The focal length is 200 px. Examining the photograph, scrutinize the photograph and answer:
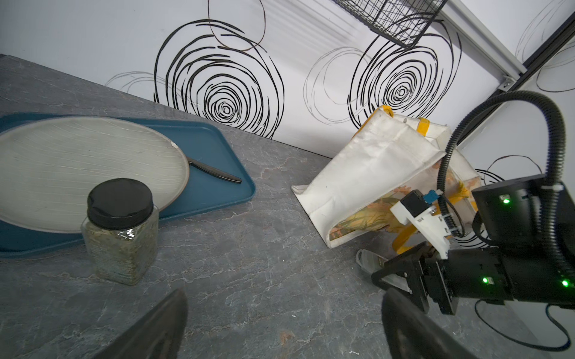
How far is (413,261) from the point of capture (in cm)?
27.2

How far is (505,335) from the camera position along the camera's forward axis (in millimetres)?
415

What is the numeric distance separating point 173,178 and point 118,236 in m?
0.160

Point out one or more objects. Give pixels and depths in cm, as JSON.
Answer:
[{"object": "canvas bag", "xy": [367, 174], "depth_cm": 33.2}, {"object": "black-lidded jar", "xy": [122, 229], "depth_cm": 15.8}]

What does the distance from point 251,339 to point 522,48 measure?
3.006ft

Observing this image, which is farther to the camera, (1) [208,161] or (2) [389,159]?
(1) [208,161]

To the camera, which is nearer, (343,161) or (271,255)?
(271,255)

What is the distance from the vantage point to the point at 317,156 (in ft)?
2.007

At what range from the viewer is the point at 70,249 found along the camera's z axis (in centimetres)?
21.0

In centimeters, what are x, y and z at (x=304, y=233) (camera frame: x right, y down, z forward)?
(3.4, 9.0, 36.9)

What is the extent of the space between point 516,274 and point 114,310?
1.351 ft

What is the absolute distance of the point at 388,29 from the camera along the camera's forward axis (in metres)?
0.481

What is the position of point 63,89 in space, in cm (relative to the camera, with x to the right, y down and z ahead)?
(-40.0, -15.6, 36.1)

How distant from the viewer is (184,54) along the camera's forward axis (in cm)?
44.7

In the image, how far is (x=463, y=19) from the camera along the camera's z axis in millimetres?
464

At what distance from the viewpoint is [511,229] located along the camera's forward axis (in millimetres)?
208

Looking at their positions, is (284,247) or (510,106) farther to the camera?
(510,106)

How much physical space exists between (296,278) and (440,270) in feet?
0.617
